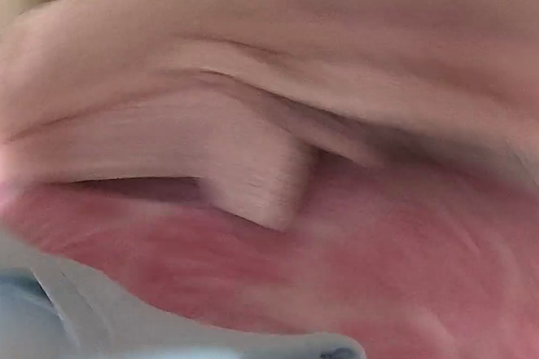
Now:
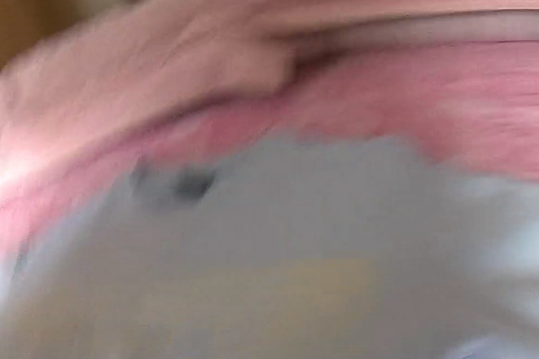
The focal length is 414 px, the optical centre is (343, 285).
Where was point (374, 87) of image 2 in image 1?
[450, 270]
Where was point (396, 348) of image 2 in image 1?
out of view
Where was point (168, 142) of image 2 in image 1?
[126, 213]
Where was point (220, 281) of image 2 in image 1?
out of view
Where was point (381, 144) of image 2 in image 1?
out of view
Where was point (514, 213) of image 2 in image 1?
out of view
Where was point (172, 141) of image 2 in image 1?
[130, 217]
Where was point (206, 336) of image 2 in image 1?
out of view
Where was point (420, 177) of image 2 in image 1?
out of view
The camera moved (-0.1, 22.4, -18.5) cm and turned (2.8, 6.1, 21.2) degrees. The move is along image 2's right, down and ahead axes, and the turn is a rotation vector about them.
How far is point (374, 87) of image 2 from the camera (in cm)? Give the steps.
In image 1: (450, 270)
Lens distortion: too large to triangulate
Depth ~ 46.2 cm
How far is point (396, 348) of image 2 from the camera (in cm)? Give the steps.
In image 1: out of view, so can't triangulate
Depth ~ 24.1 cm
